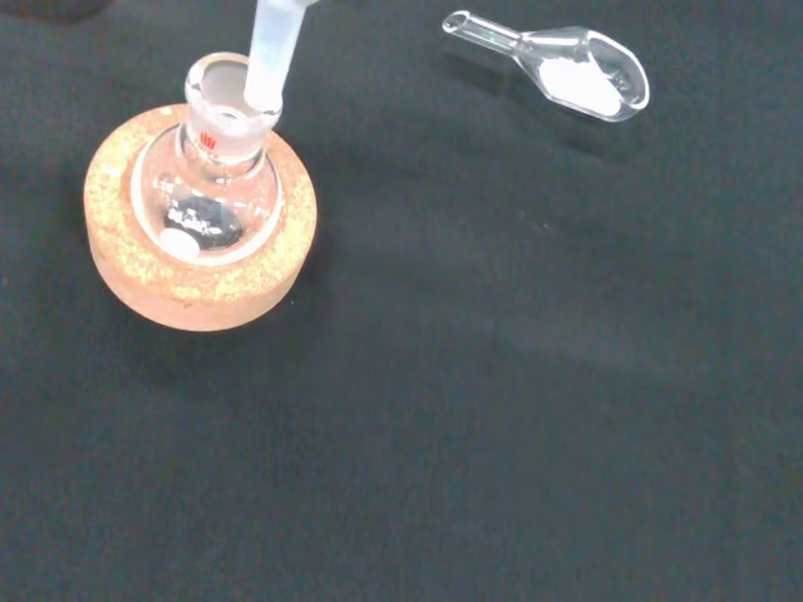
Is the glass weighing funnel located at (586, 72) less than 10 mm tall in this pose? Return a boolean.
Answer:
False
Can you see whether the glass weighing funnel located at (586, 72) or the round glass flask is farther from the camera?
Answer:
The glass weighing funnel is farther.
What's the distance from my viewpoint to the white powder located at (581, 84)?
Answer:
382 mm, roughly.
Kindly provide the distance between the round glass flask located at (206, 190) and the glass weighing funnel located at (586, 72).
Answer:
My estimate is 215 mm.
